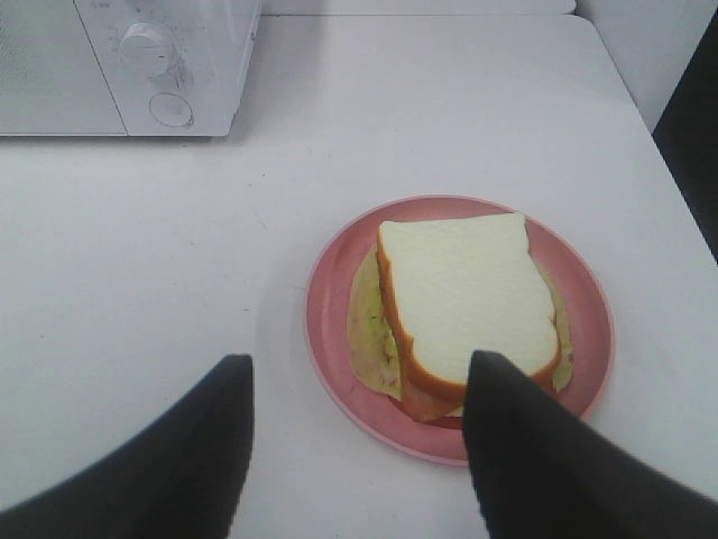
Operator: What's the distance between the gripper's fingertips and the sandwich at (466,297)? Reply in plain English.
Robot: Measured from the fingertips, the sandwich at (466,297) is 24.9 cm away.
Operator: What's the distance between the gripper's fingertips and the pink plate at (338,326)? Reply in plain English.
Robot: Measured from the fingertips, the pink plate at (338,326) is 27.7 cm away.
